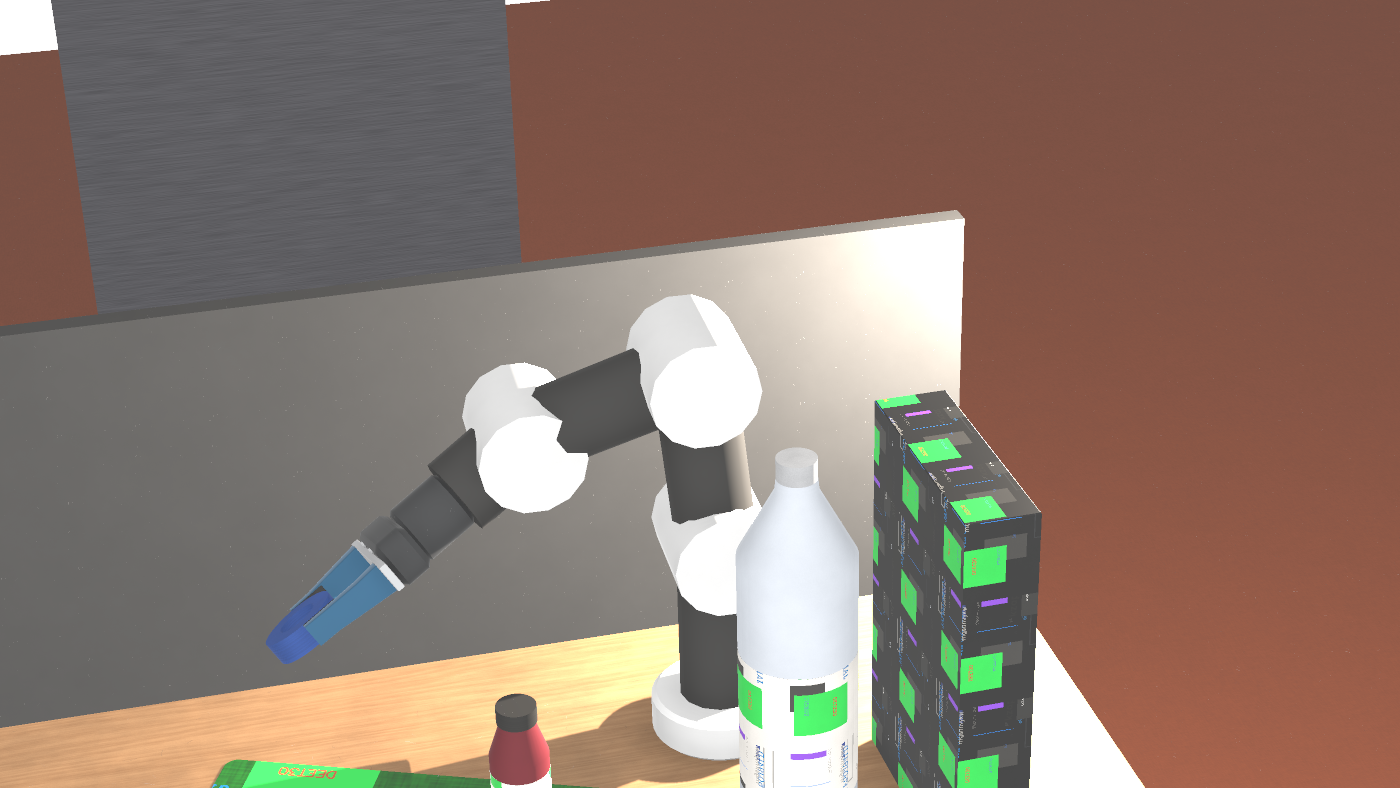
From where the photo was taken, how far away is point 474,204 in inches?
167.01

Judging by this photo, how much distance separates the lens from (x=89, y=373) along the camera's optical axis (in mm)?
2052

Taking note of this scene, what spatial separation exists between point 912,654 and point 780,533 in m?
0.164

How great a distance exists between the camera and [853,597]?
5.781 feet

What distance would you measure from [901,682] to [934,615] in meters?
0.121

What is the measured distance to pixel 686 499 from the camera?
1.863m

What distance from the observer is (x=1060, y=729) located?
197.2cm

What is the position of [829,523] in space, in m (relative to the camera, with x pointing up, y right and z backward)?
(-0.091, 0.091, -1.741)

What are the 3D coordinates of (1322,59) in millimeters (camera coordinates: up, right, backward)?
(768, 1428, -5698)

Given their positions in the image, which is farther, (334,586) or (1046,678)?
(1046,678)

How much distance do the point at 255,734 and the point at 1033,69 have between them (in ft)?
13.093

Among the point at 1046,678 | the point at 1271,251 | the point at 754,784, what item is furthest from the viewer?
the point at 1271,251

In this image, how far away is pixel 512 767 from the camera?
5.846ft

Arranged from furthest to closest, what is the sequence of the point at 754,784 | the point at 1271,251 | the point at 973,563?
the point at 1271,251, the point at 754,784, the point at 973,563

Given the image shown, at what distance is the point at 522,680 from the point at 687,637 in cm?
19.0

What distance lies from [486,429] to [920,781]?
1.368 ft

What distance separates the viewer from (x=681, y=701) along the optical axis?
6.422ft

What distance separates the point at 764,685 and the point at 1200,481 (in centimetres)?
233.3

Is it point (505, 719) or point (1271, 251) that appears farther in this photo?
point (1271, 251)

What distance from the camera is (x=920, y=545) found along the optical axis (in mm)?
1767

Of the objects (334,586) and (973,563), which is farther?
(334,586)

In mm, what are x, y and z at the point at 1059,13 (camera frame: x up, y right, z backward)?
(923, 872, -6027)

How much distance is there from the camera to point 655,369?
1.795m
